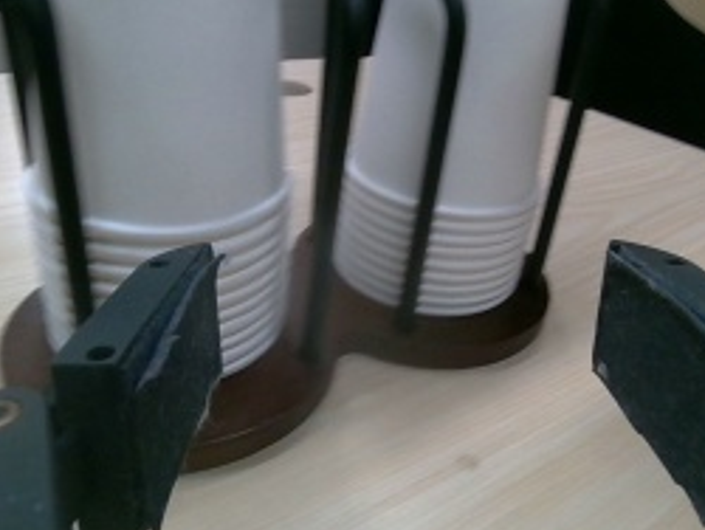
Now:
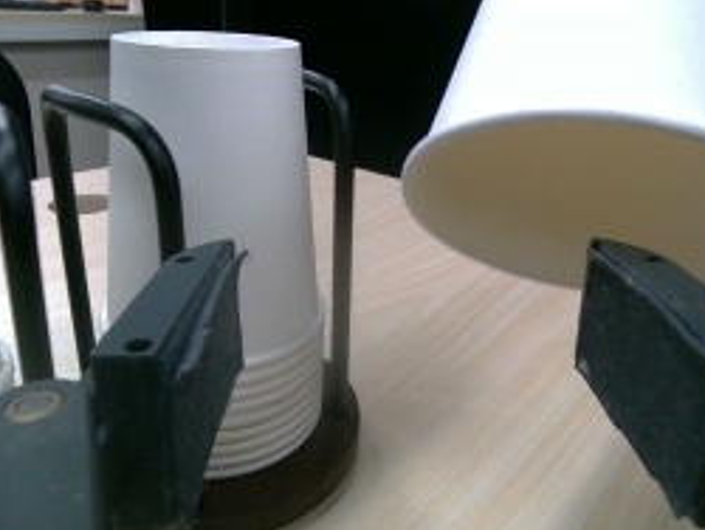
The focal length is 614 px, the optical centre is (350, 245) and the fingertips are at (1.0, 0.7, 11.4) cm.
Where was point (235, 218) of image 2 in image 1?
[495, 76]
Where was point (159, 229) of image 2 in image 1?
[439, 72]
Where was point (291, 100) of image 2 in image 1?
out of view
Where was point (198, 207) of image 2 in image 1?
[468, 61]
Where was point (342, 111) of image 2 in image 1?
out of view
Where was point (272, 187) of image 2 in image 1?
[530, 53]
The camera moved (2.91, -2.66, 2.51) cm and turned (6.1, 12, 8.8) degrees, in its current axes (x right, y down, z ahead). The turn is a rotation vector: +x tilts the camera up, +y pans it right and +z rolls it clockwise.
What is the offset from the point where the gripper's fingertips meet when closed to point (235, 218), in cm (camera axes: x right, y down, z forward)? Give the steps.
Match in image 1: (495, 76)
Lens distortion: small
With the camera's turn undone = (495, 76) rotated by (-6.1, -12, -8.8) degrees = (341, 138)
Parallax in x = 341 − 235 = 106 px
Pixels from centre = 341 − 350 = -9 px
Depth = (focal length × move right − pixels from centre × move ahead) / parallax = (614 × 2.91 − (-9) × 2.51) / 106 = (1786.74 − (-22.59)) / 106 = 1809.33 / 106 = 17.1 cm
Right of the camera = (x − centre x) × depth / focal length = (235 − 350) × 17.1 / 614 = -3.2 cm
Down from the camera = (y − centre y) × depth / focal length = (218 − 245) × 17.1 / 614 = -0.8 cm
From the fingertips = (right, down, depth) − fingertips = (-3.2, -0.8, 17.1) − (1.0, 0.7, 11.4) = (-4.2, -1.5, 5.7) cm
Between the fingers? no
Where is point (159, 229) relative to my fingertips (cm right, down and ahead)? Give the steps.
Match in image 1: (439, 72)
Lens distortion: small
With the camera's turn undone = (439, 72) rotated by (-6.1, -12, -8.8) degrees = (288, 140)
Parallax in x = 288 − 159 = 129 px
Pixels from centre = 288 − 350 = -62 px
Depth = (focal length × move right − pixels from centre × move ahead) / parallax = (614 × 2.91 − (-62) × 2.51) / 129 = (1786.74 − (-155.62)) / 129 = 1942.36 / 129 = 15.1 cm
Right of the camera = (x − centre x) × depth / focal length = (159 − 350) × 15.1 / 614 = -4.7 cm
Down from the camera = (y − centre y) × depth / focal length = (229 − 245) × 15.1 / 614 = -0.4 cm
From the fingertips = (right, down, depth) − fingertips = (-4.7, -0.4, 15.1) − (1.0, 0.7, 11.4) = (-5.7, -1.1, 3.7) cm
Between the fingers? no
